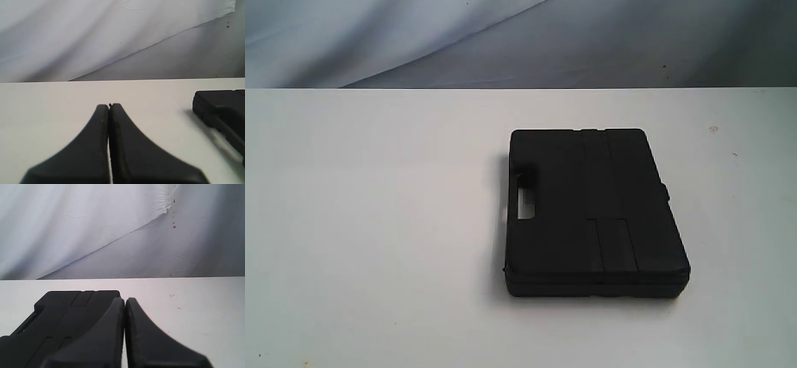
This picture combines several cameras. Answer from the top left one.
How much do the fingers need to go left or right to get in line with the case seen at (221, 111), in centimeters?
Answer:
right: 24.8cm
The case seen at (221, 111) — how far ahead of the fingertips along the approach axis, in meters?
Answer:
about 0.307m
